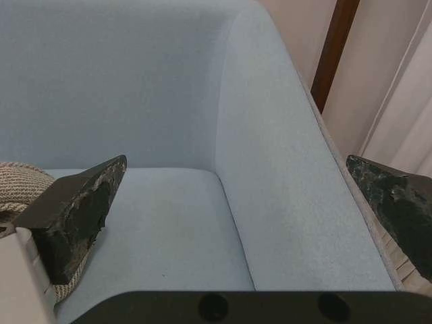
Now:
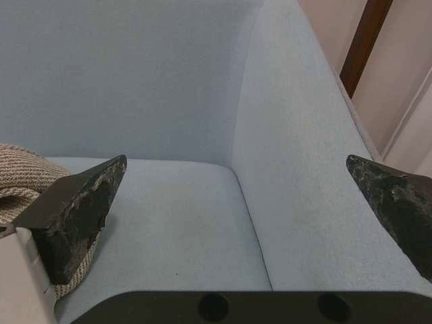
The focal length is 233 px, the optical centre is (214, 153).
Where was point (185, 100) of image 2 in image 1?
[168, 109]
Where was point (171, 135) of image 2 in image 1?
[156, 142]
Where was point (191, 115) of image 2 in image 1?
[174, 123]
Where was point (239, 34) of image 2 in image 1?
[215, 45]
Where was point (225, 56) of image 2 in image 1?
[203, 66]
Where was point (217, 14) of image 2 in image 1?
[194, 27]
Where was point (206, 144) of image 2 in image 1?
[191, 149]
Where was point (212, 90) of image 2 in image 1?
[194, 98]
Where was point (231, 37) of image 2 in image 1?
[208, 48]
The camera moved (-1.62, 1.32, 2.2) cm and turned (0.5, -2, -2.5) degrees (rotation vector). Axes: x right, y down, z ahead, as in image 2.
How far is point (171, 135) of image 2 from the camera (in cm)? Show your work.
Same point in image 1: (156, 142)
Lens distortion: small
Without the rotation = (156, 142) rotated by (-0.5, 2, 2.5) degrees = (165, 142)
Parallax in y = 142 - 135 = 7 px, too small to triangulate
Depth by eye: about 47.0 cm
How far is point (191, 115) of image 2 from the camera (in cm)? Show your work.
Same point in image 1: (174, 123)
Lens distortion: small
Without the rotation = (174, 123) rotated by (-0.5, 2, 2.5) degrees = (184, 124)
Parallax in y = 124 - 115 = 9 px, too small to triangulate
Depth by eye: about 45.4 cm
